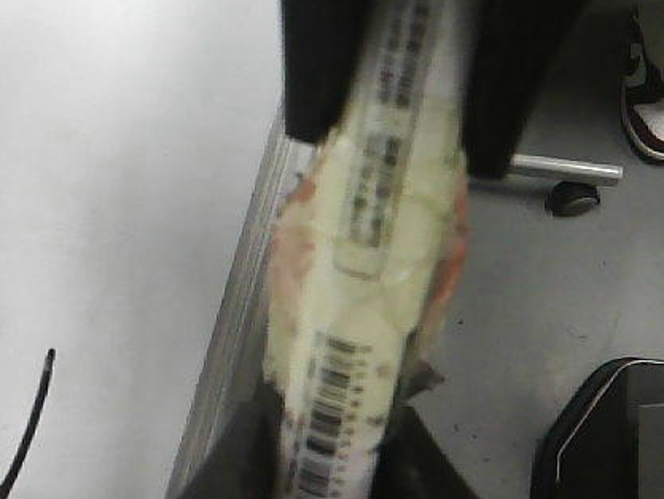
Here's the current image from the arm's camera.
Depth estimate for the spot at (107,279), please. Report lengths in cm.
approximately 22.9 centimetres
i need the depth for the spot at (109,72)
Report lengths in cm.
approximately 23.4 centimetres
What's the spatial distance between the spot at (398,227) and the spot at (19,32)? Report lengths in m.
approximately 0.166 metres
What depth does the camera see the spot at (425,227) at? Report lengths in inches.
approximately 3.6 inches
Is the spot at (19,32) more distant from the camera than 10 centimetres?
yes
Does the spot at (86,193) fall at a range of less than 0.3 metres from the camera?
yes
